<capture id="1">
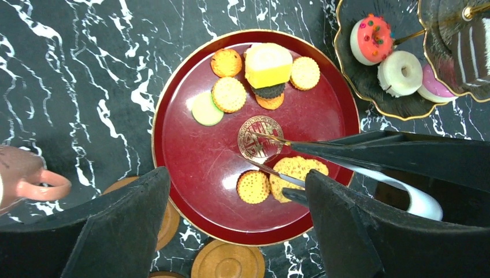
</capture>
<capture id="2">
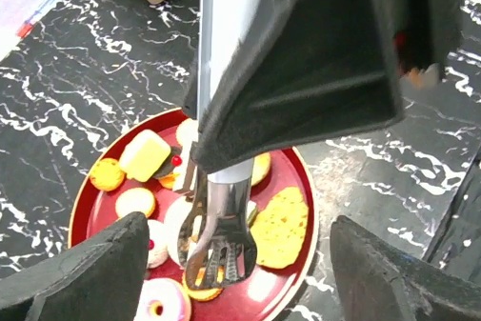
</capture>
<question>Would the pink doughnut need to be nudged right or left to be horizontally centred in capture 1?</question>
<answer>left</answer>
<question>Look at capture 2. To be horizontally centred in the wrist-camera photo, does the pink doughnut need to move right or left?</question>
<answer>right</answer>
